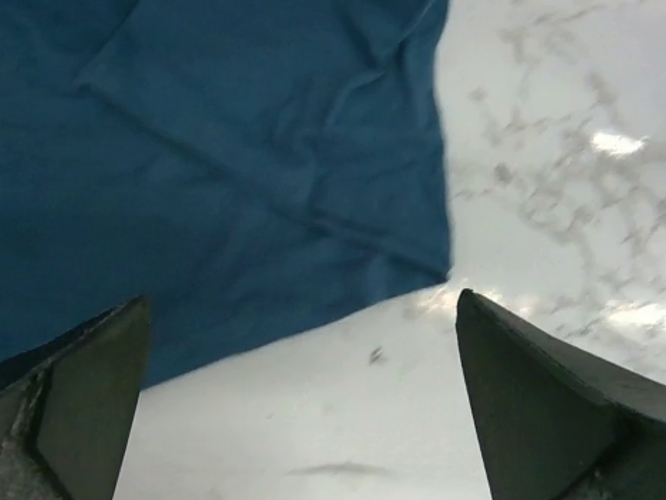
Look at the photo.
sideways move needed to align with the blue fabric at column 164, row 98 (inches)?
Left: 2.7 inches
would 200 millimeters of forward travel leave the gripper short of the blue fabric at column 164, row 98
No
